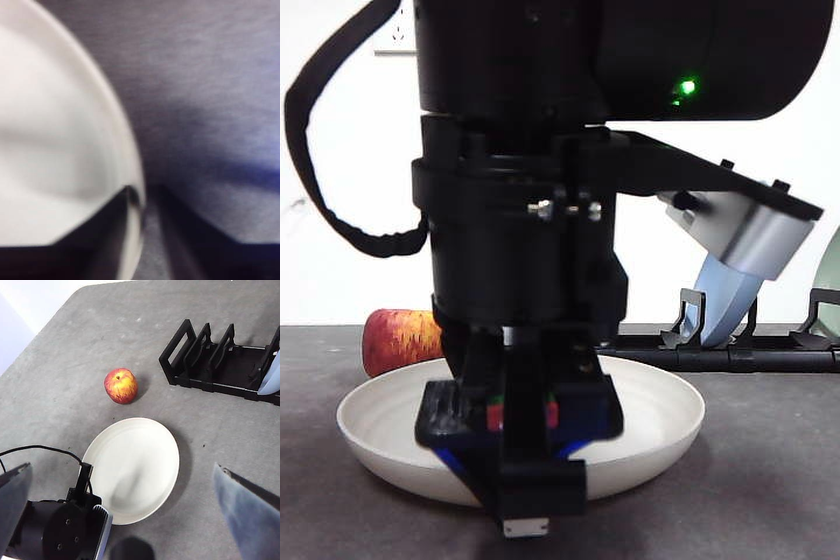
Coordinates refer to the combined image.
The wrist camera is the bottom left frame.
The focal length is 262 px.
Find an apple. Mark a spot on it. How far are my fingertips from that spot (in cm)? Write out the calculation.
Where the fingertips would meet: at (128, 470), depth ~ 13.4 cm
Apple: at (120, 385), depth ~ 55.3 cm
Ahead = object depth - fingertip depth = 55.3 - 13.4 = 41.9 cm
Right of the fingertips ~ -1.8 cm
Down from the fingertips ~ -9.8 cm
Total distance = sqrt(ahead**2 + right**2 + down**2) = sqrt(41.9**2 + (-1.8)**2 + (-9.8)**2) = 43.1 cm
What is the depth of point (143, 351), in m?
0.676
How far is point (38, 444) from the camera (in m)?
0.649
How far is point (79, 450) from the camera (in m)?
0.583
